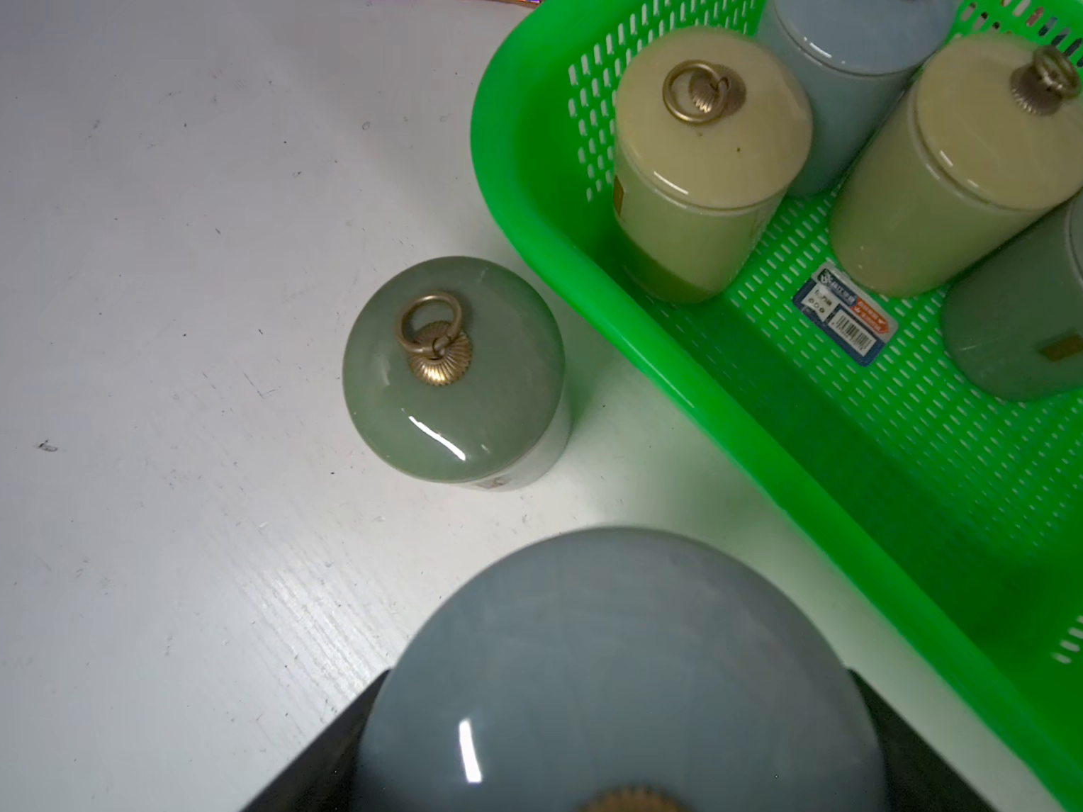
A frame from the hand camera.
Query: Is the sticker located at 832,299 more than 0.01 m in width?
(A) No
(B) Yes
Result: B
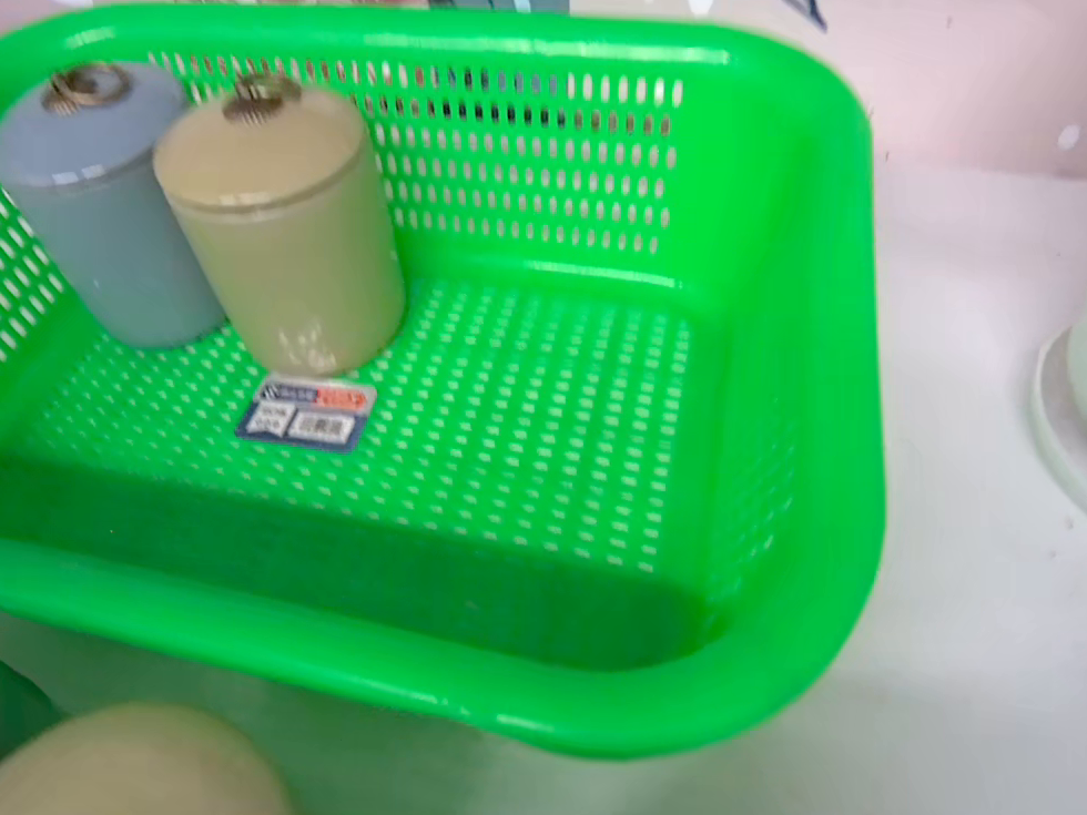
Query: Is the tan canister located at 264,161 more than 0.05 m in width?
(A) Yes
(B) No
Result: A
